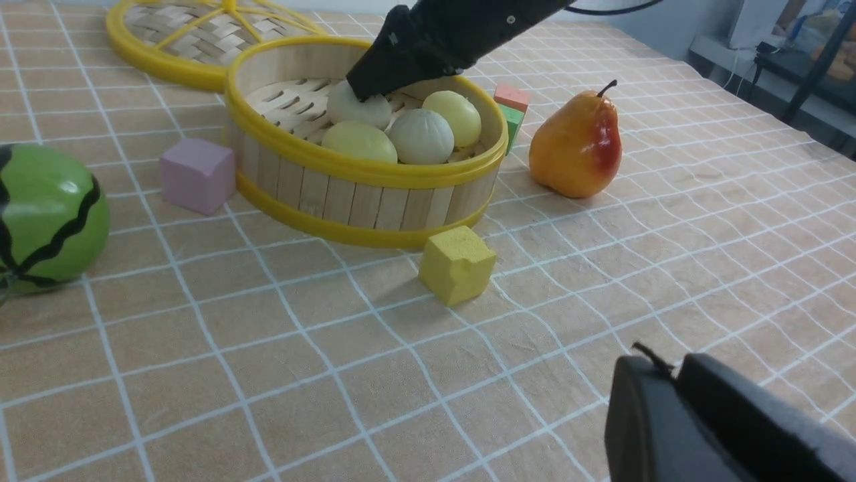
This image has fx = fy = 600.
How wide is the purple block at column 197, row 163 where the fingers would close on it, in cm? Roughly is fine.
5 centimeters

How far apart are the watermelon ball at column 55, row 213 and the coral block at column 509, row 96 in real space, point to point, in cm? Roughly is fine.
44 centimeters

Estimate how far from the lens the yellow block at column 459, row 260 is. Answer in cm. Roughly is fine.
39 centimeters

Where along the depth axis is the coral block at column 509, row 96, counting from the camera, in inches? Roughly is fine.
24 inches

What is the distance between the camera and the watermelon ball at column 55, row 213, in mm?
291 millimeters

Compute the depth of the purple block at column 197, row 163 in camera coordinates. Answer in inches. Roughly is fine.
16 inches

